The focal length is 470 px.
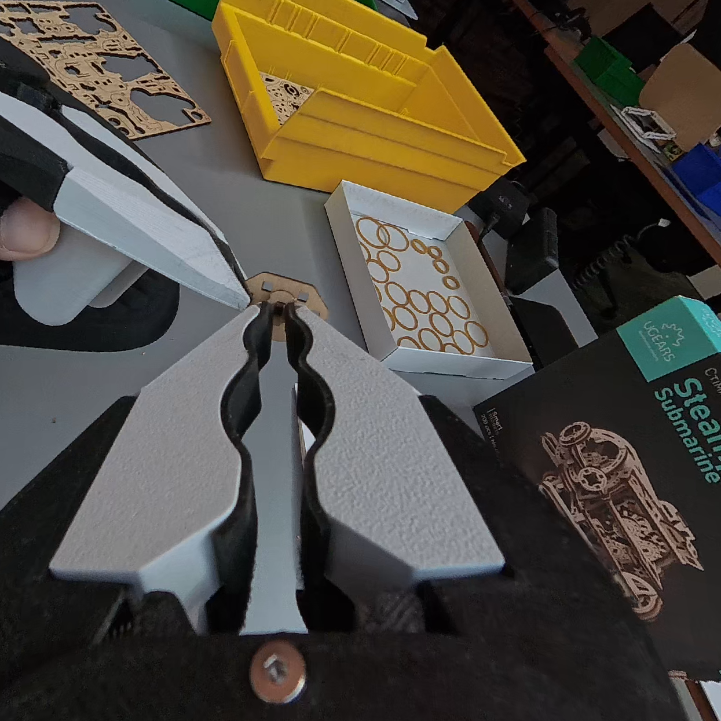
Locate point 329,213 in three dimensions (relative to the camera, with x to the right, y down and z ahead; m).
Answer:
(-0.036, -0.143, 0.449)

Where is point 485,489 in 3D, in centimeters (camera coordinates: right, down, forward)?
(1.9, 2.1, 8.1)

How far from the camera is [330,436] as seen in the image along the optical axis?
0.283 feet

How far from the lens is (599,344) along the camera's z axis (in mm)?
353

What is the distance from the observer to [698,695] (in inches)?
16.48

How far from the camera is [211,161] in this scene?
39.4cm

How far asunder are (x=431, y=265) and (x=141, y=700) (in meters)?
0.498

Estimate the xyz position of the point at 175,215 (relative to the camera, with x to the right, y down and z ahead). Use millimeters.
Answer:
(-59, -45, 137)

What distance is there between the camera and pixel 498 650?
2.36 inches

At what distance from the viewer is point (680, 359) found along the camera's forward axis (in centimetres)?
31.6

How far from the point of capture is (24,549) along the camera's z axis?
60mm

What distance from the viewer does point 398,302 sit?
1.475ft

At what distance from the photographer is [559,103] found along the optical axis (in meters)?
2.106

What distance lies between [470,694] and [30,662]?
1.94 inches

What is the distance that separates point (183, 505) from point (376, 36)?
0.623m
